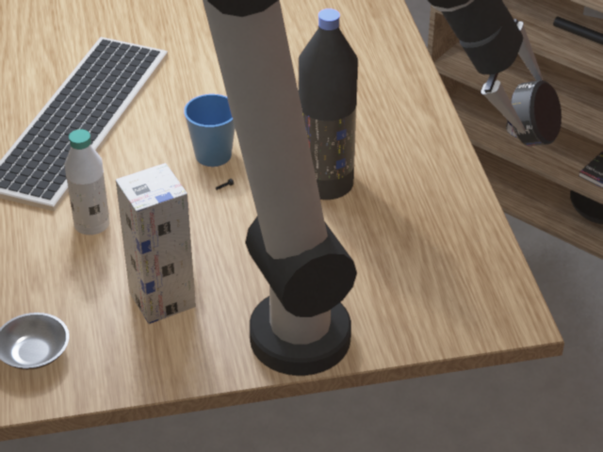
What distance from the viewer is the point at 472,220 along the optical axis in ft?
6.63

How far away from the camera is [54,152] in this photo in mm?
2112

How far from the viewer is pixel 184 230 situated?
1.78 m

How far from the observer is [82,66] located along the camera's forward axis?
2284 millimetres

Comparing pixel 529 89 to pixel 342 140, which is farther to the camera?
pixel 342 140

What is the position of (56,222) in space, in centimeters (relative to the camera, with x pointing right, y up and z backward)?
(-37.3, 0.5, -201.5)

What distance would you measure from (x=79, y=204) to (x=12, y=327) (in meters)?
0.22

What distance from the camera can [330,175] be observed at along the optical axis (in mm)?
2021

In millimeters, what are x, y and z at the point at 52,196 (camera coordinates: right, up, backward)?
(-382, 45, -2034)

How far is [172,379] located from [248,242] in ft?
0.71

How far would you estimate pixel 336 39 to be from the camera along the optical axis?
1.89 metres

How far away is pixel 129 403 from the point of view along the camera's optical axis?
5.755ft

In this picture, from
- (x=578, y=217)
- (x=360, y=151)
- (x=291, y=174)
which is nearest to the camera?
(x=291, y=174)

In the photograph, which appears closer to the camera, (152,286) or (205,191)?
(152,286)

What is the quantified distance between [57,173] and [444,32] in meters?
1.48

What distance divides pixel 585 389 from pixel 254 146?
168.2 centimetres

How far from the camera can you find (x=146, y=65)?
228.6cm
